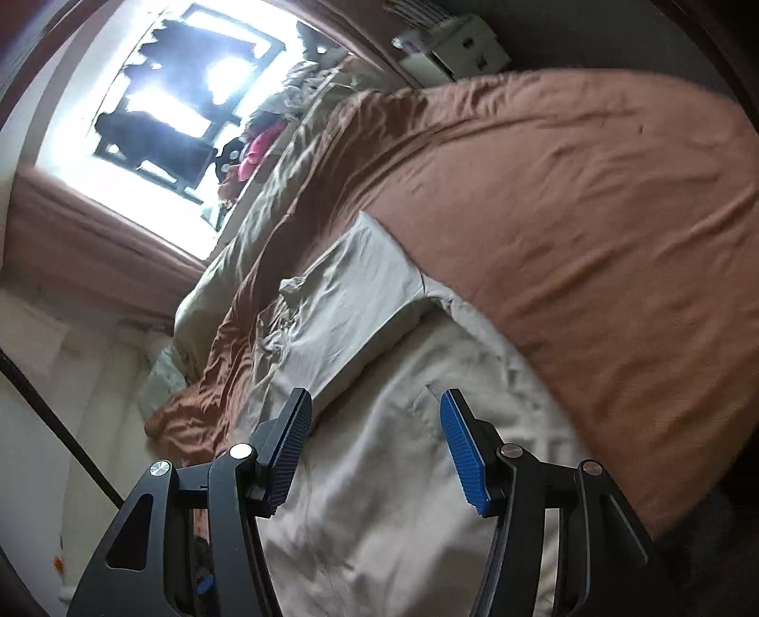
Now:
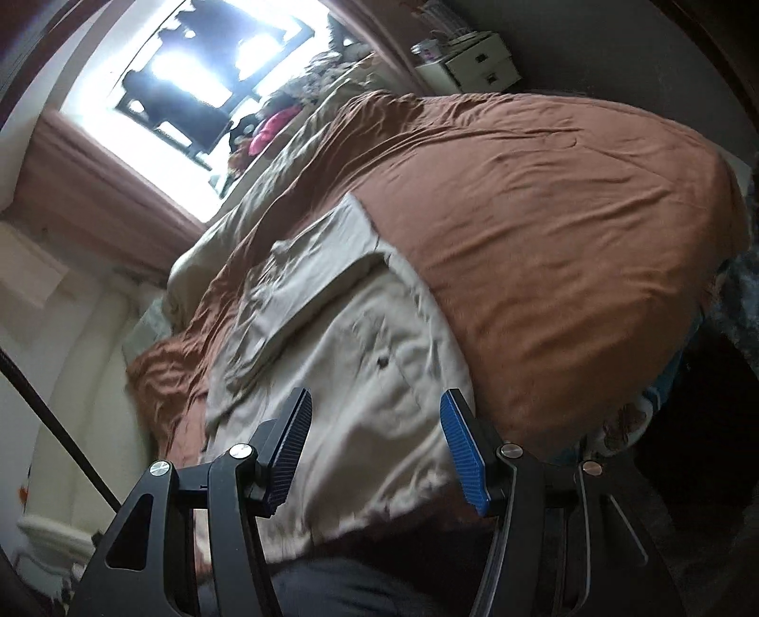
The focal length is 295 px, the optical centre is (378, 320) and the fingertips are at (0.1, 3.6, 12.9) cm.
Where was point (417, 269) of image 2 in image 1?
[491, 319]
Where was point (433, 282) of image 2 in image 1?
[520, 340]
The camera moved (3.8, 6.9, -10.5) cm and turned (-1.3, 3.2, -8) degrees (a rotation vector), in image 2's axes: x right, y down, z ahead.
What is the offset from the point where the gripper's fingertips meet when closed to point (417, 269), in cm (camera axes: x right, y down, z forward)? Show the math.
Match in image 1: (491, 319)
Lens distortion: small
With the camera's turn undone = (491, 319) rotated by (1.3, -3.2, 8) degrees = (472, 327)
Shift in y = 327 − 269 = 58 px
Pixels from centre = 327 − 320 = 7 px
Depth = (focal length × move down − pixels from centre × move ahead) ÷ shift = (295 × 6.9 − 7 × (-10.5)) ÷ 58 = (2035.5 − (-73.5)) ÷ 58 = 2109 ÷ 58 = 36.4 cm
Right of the camera = (x − centre x) × depth ÷ focal length = (417 − 378) × 36.4 ÷ 295 = 4.8 cm
Down from the camera = (y − centre y) × depth ÷ focal length = (269 − 320) × 36.4 ÷ 295 = -6.3 cm
Offset = (right, down, depth) − fingertips = (4.8, -6.3, 36.4) − (0.1, 3.6, 12.9) = (4.7, -9.9, 23.5) cm
If I closed now, would that point be between the fingertips? no
